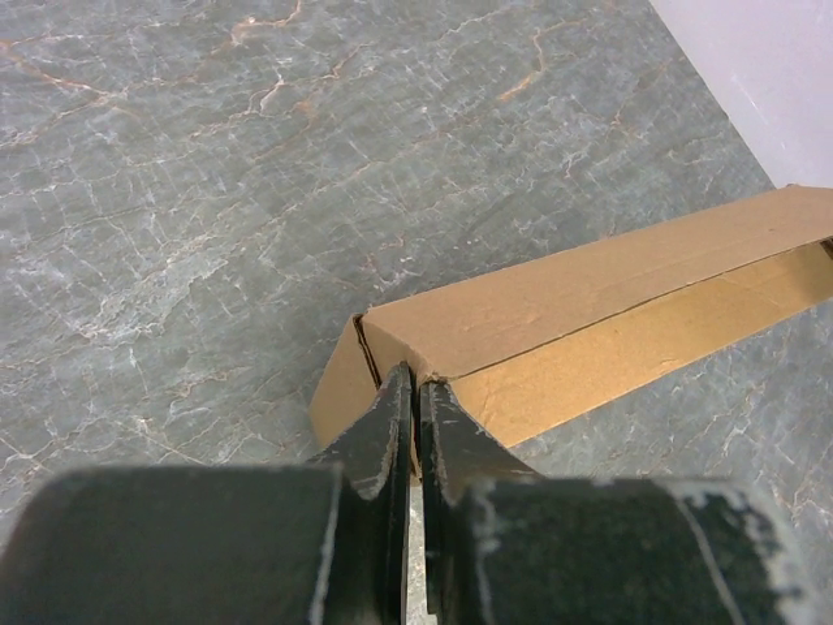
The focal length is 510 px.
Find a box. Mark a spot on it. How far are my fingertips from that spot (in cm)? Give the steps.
Where the fingertips would meet: pixel (416, 380), depth ≈ 14.9 cm
Box: pixel (536, 341), depth ≈ 16.4 cm
Ahead = object depth - fingertip depth = 16.4 - 14.9 = 1.5 cm
Right of the fingertips ≈ 3.8 cm
Down from the fingertips ≈ -1.0 cm
Distance = √(ahead² + right² + down²) = √(1.5² + 3.8² + (-1.0)²) = 4.2 cm
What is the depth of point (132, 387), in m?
0.307
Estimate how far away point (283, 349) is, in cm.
34.2
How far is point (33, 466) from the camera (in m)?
0.278
